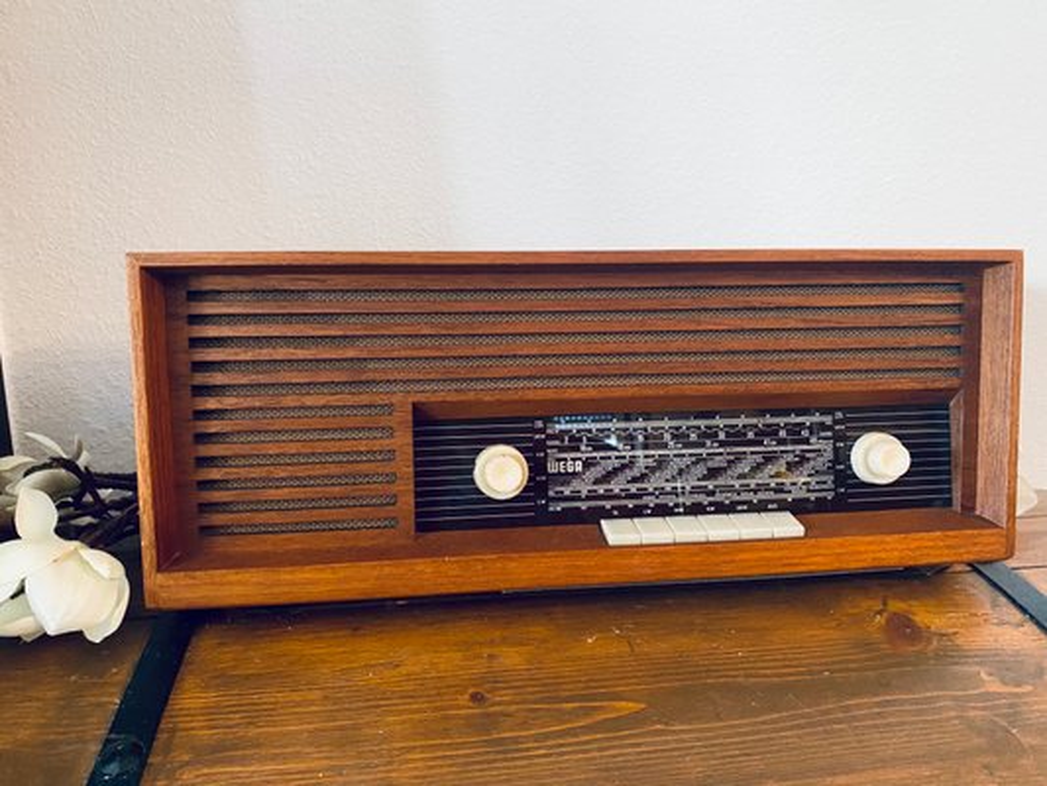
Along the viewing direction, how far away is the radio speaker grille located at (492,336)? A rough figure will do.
58 cm from the camera.
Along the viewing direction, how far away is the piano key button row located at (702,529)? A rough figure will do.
59 cm from the camera.
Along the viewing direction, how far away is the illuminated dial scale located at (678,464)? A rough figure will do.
60 cm from the camera.
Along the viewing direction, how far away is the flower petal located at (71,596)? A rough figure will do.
53 cm from the camera.
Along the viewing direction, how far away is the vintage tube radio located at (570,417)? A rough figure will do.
60 cm from the camera.
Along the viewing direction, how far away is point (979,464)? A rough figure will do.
62 cm from the camera.
